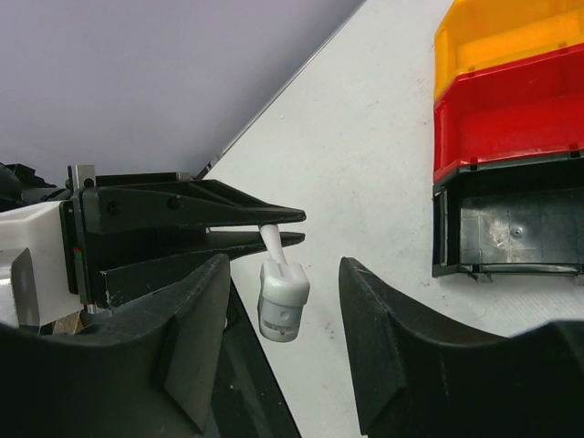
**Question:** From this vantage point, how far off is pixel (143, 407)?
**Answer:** 6.3 centimeters from the camera.

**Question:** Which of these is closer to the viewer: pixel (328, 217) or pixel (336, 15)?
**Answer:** The closer one is pixel (328, 217).

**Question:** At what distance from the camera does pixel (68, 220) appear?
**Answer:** About 18.4 centimeters from the camera.

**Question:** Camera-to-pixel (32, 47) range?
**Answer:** Somewhere near 54.7 centimeters.

